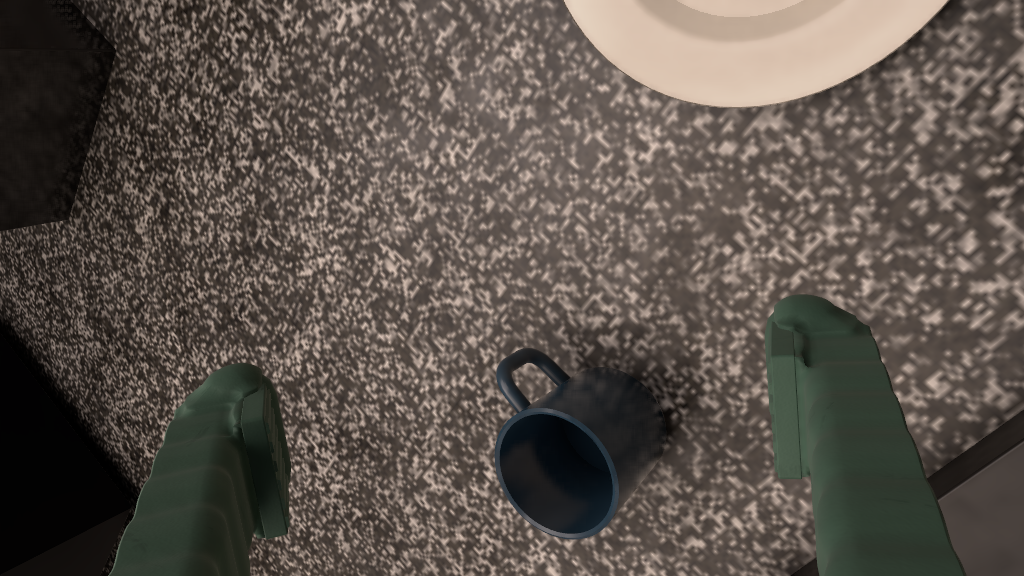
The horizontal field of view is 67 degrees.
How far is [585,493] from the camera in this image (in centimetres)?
54.9

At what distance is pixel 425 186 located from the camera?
23.94 inches

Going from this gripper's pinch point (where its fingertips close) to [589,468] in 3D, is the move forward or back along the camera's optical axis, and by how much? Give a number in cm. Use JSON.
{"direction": "forward", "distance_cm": 34.5}

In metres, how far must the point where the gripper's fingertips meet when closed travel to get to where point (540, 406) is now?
0.264

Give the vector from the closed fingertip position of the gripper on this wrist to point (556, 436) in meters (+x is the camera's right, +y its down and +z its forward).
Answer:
(0.030, 0.079, 0.345)

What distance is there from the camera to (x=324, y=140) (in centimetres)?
65.2

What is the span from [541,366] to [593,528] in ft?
0.392

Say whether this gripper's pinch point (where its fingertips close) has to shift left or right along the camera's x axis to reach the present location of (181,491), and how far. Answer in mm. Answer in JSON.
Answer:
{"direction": "left", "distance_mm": 71}

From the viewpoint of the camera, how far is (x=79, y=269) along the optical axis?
90.2cm

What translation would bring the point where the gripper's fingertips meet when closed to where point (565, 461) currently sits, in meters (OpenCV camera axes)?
(0.036, 0.096, 0.340)

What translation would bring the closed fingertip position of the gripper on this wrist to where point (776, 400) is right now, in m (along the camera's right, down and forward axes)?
(0.061, -0.004, -0.043)

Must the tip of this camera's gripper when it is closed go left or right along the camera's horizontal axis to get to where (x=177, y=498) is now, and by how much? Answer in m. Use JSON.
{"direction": "left", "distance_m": 0.071}

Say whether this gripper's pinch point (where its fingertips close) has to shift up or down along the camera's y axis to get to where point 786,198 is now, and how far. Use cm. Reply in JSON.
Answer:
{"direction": "up", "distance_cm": 8.5}

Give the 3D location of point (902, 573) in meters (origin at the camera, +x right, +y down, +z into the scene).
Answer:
(0.051, 0.037, 0.102)

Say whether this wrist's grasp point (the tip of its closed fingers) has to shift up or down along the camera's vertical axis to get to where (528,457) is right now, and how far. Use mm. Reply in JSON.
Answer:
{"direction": "down", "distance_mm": 87}

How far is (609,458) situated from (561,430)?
116mm

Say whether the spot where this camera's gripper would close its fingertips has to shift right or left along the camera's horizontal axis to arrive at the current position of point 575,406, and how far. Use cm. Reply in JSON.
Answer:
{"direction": "right", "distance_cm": 3.7}

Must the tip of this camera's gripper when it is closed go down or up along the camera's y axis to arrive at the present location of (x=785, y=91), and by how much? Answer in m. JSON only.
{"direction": "up", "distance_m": 0.142}

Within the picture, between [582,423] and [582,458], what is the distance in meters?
0.118

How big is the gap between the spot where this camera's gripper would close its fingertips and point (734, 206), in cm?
29.9
